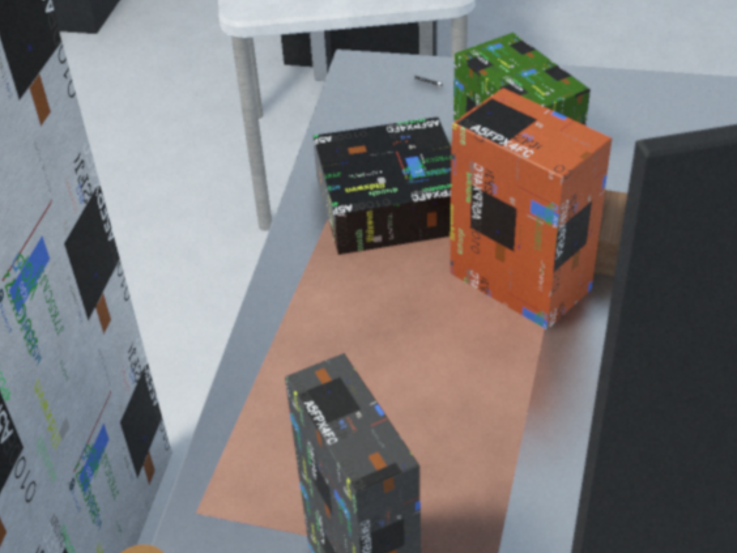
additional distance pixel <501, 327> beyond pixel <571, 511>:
12.6 cm.
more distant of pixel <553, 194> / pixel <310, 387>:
Pixel <553, 194>.
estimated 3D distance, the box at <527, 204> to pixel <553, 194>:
3.0 cm.
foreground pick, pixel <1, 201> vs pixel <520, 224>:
Pixel <520, 224>.
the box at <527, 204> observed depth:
78.0 cm.
